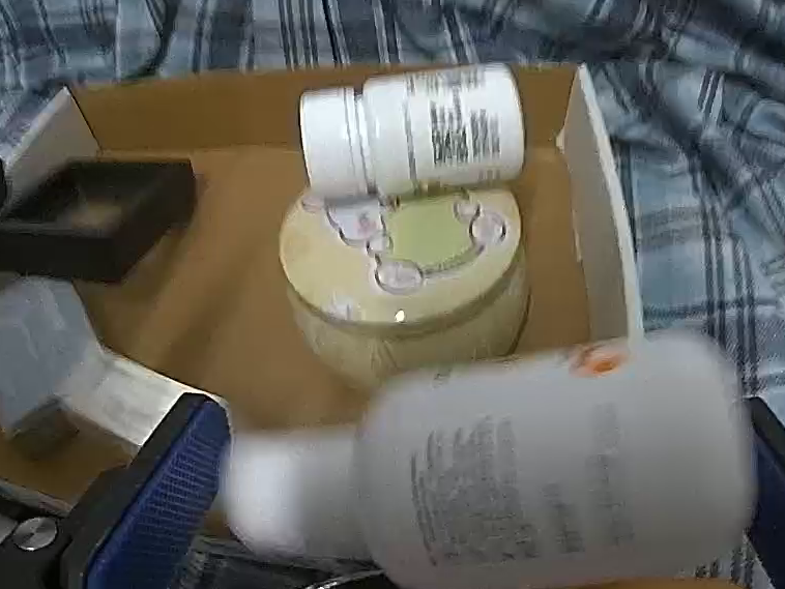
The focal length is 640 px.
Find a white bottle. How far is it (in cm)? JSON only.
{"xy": [431, 128], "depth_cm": 16.1}
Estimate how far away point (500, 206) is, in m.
0.178
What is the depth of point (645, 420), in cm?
8.2
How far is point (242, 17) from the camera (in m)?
0.277
